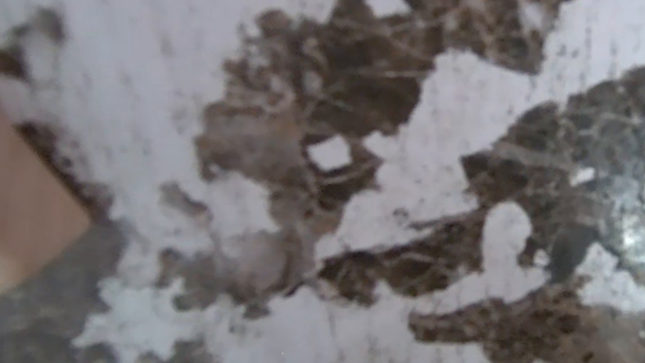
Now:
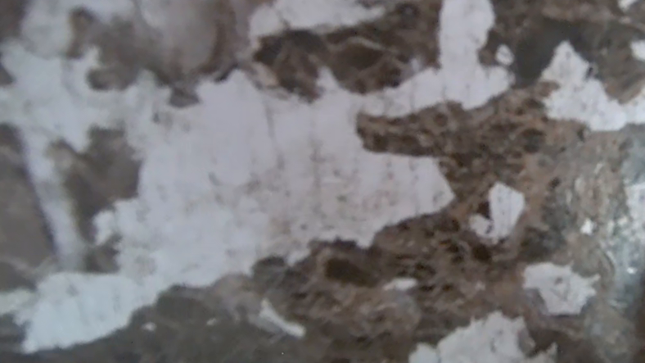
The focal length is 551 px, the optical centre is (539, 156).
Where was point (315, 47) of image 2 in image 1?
[372, 264]
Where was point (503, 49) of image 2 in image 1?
[540, 253]
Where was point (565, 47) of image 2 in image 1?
[596, 246]
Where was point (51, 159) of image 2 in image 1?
out of view
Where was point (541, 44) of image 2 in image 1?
[574, 246]
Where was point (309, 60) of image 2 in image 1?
[367, 274]
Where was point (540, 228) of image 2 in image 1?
out of view
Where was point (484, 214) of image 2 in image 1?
out of view
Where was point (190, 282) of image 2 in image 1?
out of view
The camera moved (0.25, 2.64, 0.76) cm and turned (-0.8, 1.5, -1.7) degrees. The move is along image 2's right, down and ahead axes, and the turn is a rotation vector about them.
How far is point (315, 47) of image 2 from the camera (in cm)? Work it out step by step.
Match in image 1: (372, 264)
Lens distortion: small, but non-square pixels can throw off triangulation
Depth ≈ 7.3 cm
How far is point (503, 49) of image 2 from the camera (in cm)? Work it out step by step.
Match in image 1: (540, 253)
Lens distortion: small, but non-square pixels can throw off triangulation
Depth ≈ 7.6 cm
